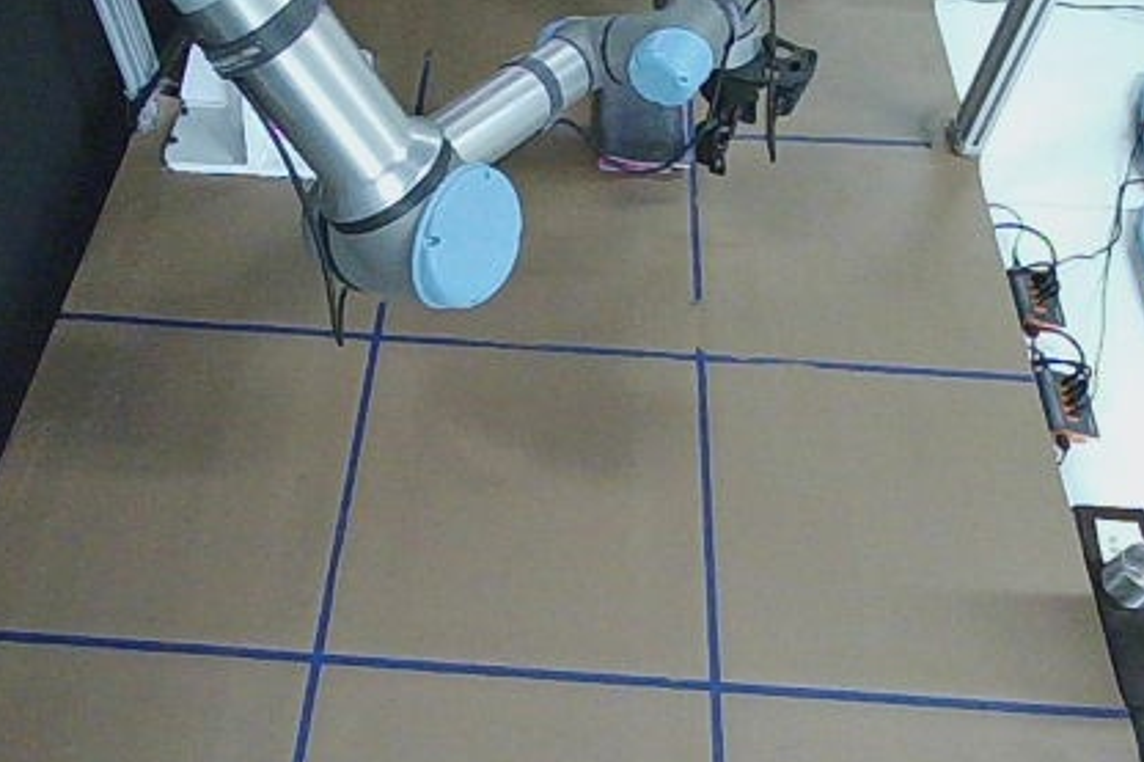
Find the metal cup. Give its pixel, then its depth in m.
(1134, 576), 1.080 m
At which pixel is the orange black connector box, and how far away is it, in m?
(1035, 287), 1.382 m
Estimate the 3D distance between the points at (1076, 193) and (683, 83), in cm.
86.8
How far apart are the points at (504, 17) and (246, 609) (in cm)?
102.9
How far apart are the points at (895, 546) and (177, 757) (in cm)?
76.6
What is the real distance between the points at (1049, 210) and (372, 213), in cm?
120.1
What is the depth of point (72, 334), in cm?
125.7
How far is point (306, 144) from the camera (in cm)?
73.7
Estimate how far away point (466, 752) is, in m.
0.971
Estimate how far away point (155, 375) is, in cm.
122.5
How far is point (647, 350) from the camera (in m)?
1.244
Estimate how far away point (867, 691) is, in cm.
100.4
